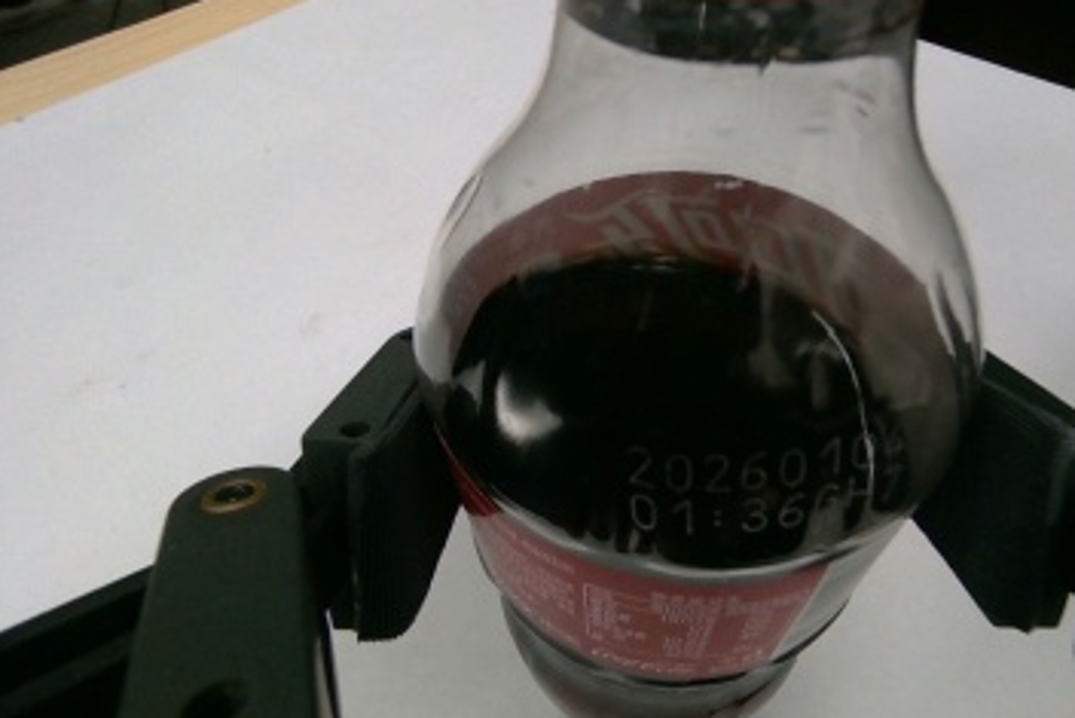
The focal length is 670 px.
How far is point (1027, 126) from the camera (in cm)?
36.0
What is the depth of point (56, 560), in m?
0.194
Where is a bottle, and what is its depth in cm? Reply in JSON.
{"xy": [700, 346], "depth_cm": 6.4}
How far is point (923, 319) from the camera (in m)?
0.071
